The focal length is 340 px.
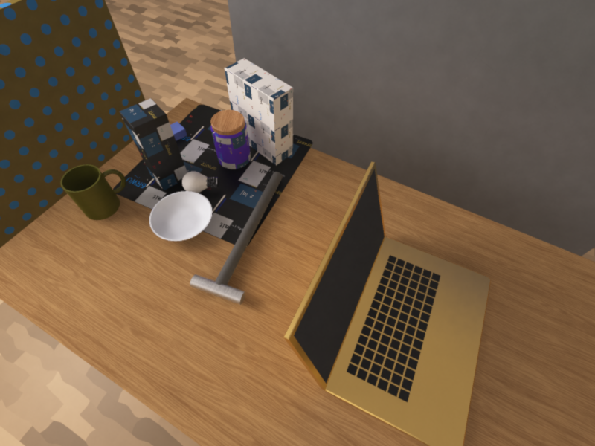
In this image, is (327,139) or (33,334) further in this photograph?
(33,334)

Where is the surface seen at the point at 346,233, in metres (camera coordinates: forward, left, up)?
(0.540, -0.078, -0.017)

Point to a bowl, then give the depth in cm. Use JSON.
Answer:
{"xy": [181, 215], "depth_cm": 78.5}

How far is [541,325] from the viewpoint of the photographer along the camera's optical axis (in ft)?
2.17

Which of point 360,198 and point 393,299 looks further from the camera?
point 393,299

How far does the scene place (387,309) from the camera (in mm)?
661

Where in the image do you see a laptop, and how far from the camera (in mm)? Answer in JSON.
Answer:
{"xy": [392, 326], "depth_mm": 643}

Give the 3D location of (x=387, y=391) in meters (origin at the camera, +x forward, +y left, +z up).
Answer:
(0.579, -0.156, -0.291)

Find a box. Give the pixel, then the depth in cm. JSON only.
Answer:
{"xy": [262, 108], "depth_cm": 77.2}

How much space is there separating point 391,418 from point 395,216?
42.9 centimetres

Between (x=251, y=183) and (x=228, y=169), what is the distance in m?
0.08

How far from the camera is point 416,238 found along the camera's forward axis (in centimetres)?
77.2

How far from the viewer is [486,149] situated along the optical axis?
97.8 centimetres

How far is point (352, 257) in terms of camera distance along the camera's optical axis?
588 mm

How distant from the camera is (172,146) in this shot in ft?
2.50

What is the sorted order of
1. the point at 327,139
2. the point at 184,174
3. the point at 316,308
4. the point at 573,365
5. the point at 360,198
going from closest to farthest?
the point at 316,308, the point at 360,198, the point at 573,365, the point at 184,174, the point at 327,139

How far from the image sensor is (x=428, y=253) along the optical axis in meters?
0.74

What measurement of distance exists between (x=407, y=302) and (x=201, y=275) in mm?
427

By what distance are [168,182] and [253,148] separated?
0.24 m

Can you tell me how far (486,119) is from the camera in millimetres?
916
